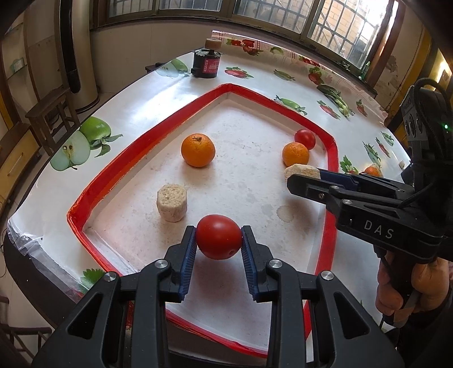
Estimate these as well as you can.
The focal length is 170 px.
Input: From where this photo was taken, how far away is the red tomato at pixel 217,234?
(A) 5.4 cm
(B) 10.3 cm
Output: B
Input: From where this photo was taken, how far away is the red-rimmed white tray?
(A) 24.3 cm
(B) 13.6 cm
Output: B
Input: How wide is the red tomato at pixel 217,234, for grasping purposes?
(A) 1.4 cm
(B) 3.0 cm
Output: B
